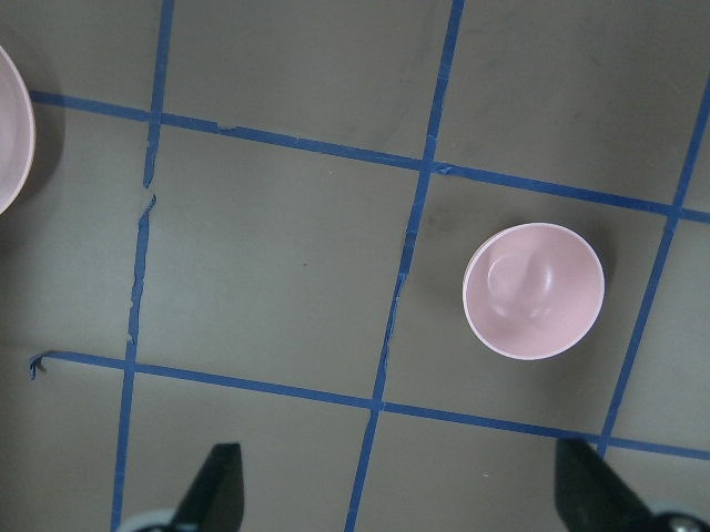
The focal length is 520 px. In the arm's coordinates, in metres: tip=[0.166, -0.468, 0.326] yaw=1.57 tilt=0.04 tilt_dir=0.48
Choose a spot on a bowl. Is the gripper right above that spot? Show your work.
Bowl: at (534, 279)
Spot straight below the gripper: (365, 279)
Error right in the picture ~ 0.157 m
Error up in the picture ~ -0.003 m
Picture right, in the arm's axes = (cos(yaw), sin(yaw)) = (cos(1.57), sin(1.57)) = (0.001, 1.000)
Picture up, in the arm's axes = (-sin(yaw), cos(yaw)) = (-1.000, 0.001)
Move = error right * picture right + error up * picture up = 0.157 * (0.001, 1.000) + (-0.003) * (-1.000, 0.001) = (0.003, 0.157) m
Goal = tip + move = (0.166, -0.468) + (0.003, 0.157) = (0.169, -0.311) m
Distance to move = sqrt(0.003**2 + 0.157**2) = 0.157 m
Lined up (within 0.02 m)? 0.157 >= 0.02, so no
